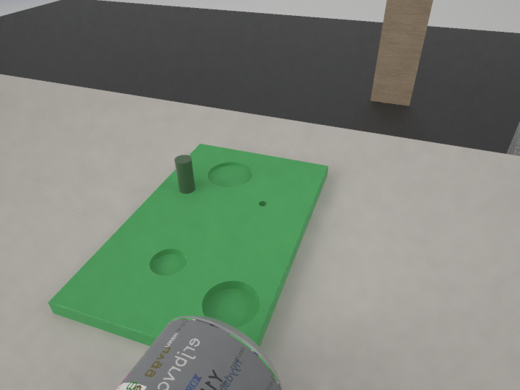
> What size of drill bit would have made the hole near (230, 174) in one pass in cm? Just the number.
3.4
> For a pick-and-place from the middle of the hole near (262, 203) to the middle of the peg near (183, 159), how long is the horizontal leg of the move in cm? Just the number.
5.6
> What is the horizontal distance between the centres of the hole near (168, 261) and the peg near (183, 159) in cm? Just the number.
7.1
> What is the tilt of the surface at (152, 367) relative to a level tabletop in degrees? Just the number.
25
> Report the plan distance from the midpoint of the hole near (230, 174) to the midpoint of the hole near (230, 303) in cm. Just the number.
11.9
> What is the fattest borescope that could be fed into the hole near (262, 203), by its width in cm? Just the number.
0.6
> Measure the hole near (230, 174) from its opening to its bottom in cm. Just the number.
0.3
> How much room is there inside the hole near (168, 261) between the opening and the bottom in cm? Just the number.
0.4
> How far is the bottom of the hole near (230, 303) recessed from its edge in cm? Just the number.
0.6
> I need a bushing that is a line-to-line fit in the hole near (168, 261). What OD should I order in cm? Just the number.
2.1
